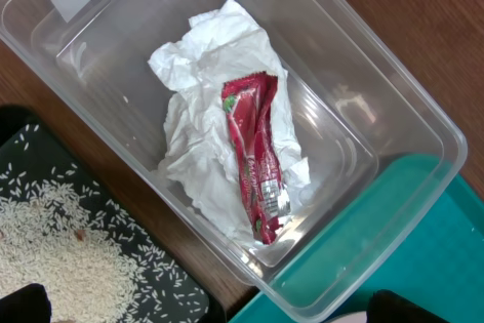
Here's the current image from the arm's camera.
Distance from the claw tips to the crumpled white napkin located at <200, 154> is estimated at 18 cm.
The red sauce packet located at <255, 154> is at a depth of 27 cm.
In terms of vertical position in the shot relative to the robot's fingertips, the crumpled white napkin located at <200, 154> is further up.
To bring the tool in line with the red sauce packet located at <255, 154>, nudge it right.
